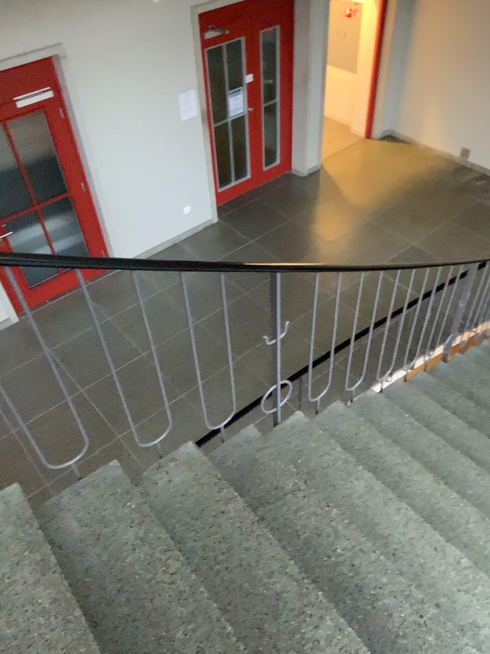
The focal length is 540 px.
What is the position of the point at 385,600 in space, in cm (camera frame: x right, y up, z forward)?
(47, -94, 181)

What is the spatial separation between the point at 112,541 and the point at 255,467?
27.6 inches

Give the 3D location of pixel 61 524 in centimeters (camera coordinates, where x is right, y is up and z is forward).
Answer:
(-58, -64, 170)

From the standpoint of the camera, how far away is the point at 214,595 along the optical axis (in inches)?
66.1

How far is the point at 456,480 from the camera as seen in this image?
8.22 feet

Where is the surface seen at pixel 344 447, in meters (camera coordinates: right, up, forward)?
(0.48, -0.60, 2.54)

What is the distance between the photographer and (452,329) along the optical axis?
348cm

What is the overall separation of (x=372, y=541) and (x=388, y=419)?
963 mm

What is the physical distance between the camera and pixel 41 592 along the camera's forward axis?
4.59 ft

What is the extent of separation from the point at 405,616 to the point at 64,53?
487 cm

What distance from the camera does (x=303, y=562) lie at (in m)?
1.89

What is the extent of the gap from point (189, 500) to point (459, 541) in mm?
1109

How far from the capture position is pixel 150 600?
1523 millimetres

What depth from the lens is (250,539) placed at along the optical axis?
179 centimetres

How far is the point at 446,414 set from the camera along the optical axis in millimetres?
3062

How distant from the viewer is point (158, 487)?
1910 mm
